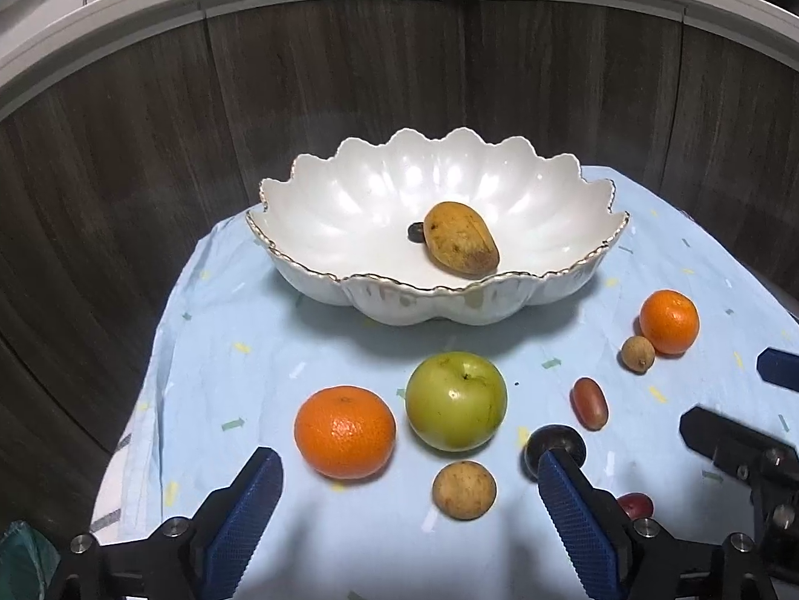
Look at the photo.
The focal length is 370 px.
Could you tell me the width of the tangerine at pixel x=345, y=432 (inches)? 1.8 in
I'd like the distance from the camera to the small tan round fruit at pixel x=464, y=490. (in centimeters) 14.6 cm
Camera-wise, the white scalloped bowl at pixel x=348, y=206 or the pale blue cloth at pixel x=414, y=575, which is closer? The pale blue cloth
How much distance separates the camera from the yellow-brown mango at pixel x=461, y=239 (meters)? 0.248 m
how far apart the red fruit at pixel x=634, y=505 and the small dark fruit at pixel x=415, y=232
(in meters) 0.250 m
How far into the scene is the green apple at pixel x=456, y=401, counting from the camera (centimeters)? 15.5 cm
